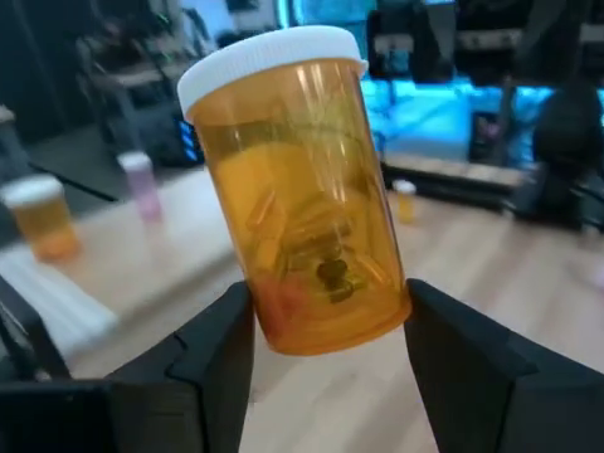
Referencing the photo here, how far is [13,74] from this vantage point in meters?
3.318

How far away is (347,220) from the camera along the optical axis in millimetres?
89

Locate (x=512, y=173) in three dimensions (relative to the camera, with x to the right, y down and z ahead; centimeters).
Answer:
(39.3, -10.0, 77.2)

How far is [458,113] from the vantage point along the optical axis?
3766mm

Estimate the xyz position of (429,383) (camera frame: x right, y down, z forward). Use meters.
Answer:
(0.027, 0.034, 0.088)

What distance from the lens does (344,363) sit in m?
0.417

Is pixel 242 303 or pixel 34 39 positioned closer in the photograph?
pixel 242 303

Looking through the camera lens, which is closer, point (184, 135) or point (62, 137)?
point (184, 135)

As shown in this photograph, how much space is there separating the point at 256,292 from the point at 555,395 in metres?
0.063

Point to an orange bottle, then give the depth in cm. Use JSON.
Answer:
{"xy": [303, 189], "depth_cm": 8.7}

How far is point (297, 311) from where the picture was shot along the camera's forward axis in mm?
90

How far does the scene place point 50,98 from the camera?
357.0 centimetres

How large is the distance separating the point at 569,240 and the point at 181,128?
3.354m

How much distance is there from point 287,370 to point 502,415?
0.374m

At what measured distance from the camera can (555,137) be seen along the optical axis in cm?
56.3

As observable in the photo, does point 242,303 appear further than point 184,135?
No

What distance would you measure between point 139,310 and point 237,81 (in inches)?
9.84

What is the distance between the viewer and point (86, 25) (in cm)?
354.1
